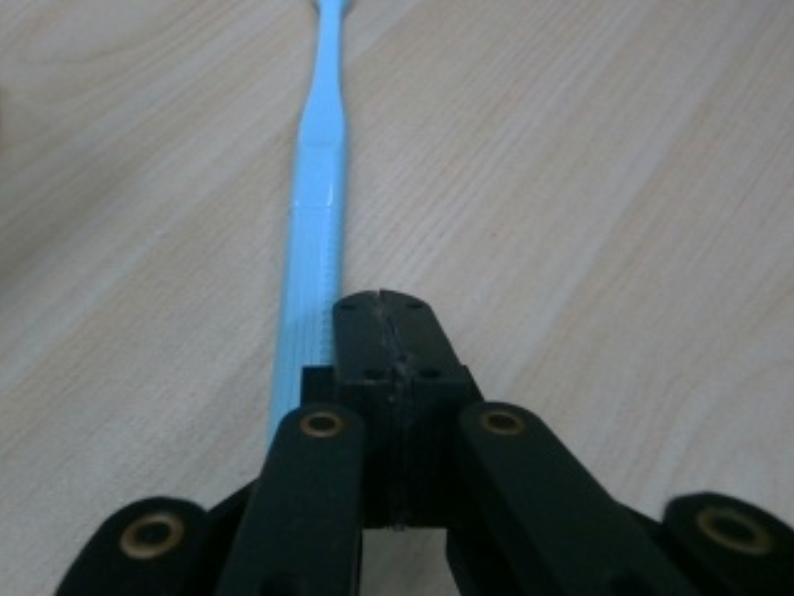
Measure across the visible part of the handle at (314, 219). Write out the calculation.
Actual size ≈ 1.3 cm
Edge pixels: (288, 217), (344, 223)
Size in pixels = √((344 - 288)² + (223 - 217)²) = 56 px
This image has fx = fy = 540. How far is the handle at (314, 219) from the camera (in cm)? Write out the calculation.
Distance = focal length × actual size / size in pixels = 540 × 1.3 / 56 = 12.5 cm
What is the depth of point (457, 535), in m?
0.074
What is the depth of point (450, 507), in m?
0.075
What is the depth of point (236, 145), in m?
0.134
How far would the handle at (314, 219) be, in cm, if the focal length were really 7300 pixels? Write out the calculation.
Distance = focal length × actual size / size in pixels = 7300 × 1.3 / 56 = 169.5 cm
